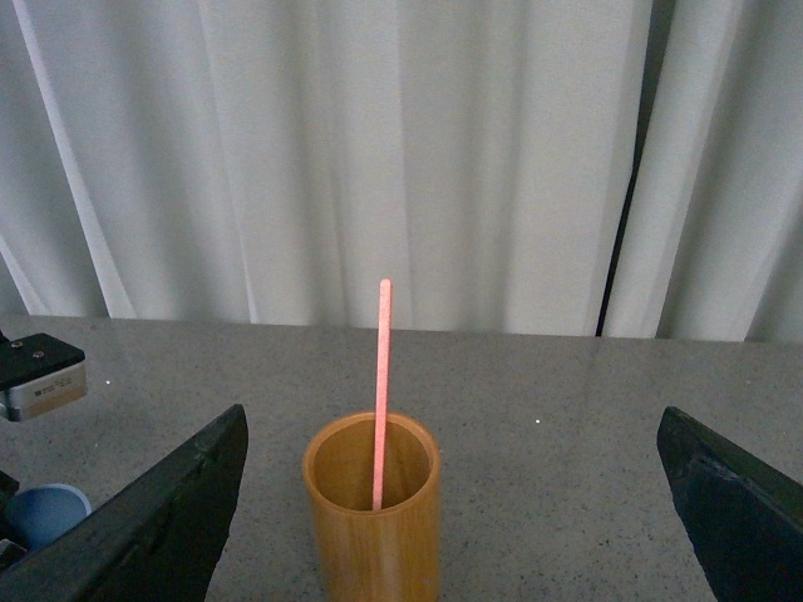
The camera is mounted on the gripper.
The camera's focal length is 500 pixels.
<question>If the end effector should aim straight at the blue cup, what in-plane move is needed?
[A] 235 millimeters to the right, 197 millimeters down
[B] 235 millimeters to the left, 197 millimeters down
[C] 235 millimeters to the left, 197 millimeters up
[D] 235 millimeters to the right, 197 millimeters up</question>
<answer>[B]</answer>
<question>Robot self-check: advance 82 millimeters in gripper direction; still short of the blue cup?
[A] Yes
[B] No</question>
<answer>[A]</answer>
